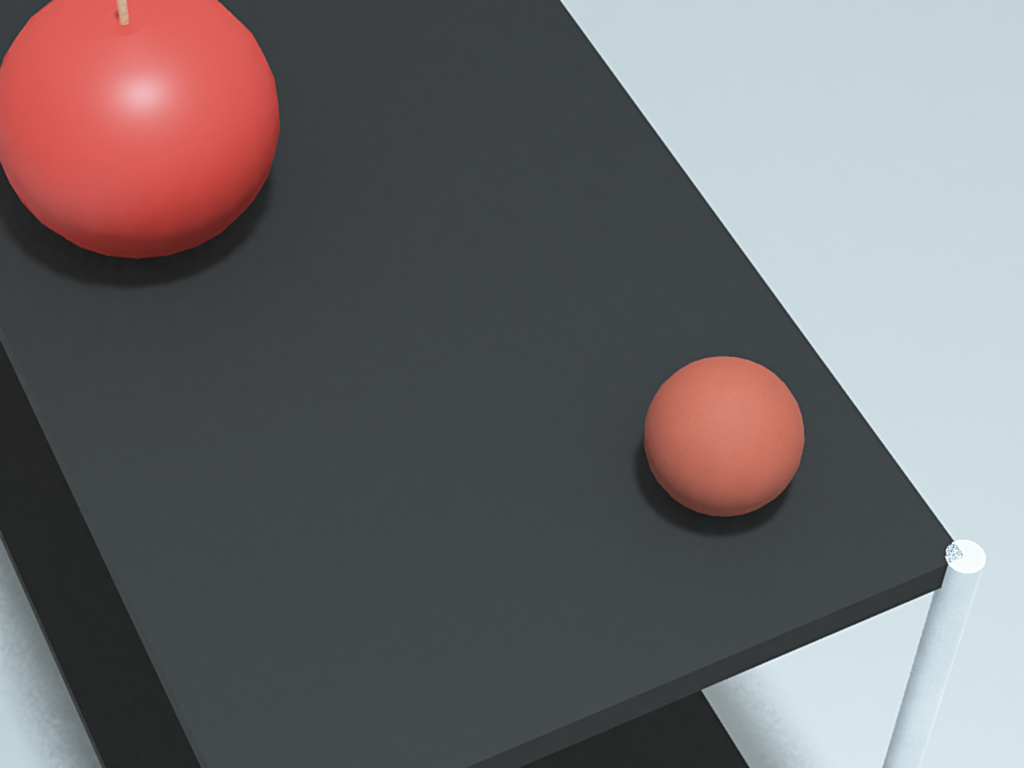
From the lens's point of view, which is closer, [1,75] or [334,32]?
[1,75]

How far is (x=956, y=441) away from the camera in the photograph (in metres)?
0.91

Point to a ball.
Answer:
[724, 436]

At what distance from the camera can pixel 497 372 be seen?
2.102 ft

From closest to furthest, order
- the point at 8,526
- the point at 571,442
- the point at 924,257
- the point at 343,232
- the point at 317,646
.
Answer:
1. the point at 317,646
2. the point at 571,442
3. the point at 343,232
4. the point at 8,526
5. the point at 924,257

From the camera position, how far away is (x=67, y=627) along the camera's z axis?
837 millimetres

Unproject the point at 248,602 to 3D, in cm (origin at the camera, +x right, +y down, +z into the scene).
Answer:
(-6.4, 5.3, 59.4)

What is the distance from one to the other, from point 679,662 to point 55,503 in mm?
349

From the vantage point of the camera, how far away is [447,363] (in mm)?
642

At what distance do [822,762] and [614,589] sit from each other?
0.823 feet

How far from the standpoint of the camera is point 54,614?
840mm

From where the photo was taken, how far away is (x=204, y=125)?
2.024ft

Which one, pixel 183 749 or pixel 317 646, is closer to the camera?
pixel 317 646

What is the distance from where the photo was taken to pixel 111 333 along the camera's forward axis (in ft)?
2.12

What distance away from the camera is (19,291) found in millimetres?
654

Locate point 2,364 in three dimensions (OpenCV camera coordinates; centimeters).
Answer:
(-19.0, -0.7, 90.8)

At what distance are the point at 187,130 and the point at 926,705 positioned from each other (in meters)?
0.25

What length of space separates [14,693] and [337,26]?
268mm
